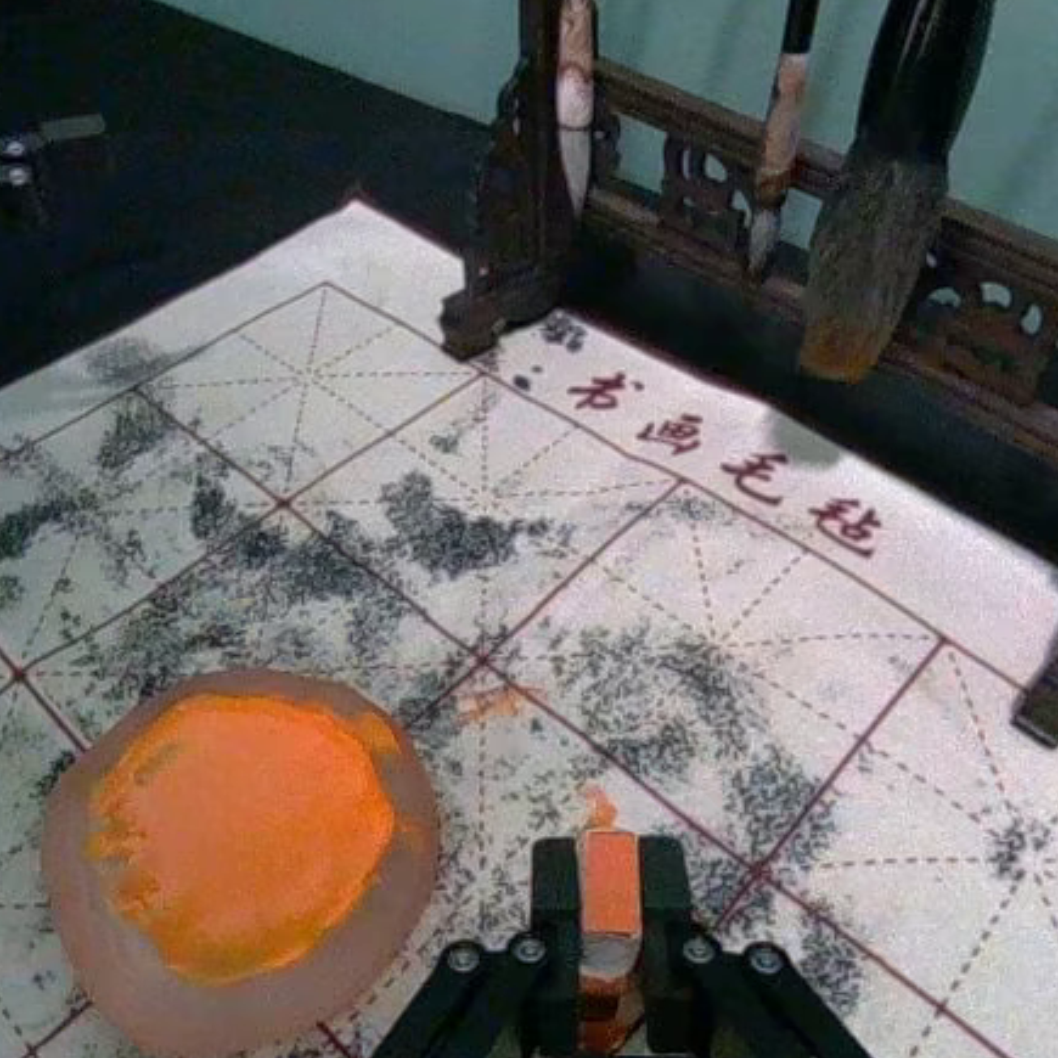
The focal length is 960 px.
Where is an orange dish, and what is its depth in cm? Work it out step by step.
Location: (239, 845)
Edge pixels: (66, 946), (421, 768)
Apparent size = sqrt((421 - 66)**2 + (946 - 768)**2) = 397 px
Physical size ~ 9.1 cm
Distance from the camera = focal length * physical size / apparent size = 960 * 9.1 / 397 = 22.0 cm
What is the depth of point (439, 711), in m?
0.28
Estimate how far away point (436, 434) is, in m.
0.36
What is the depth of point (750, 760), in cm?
26.4
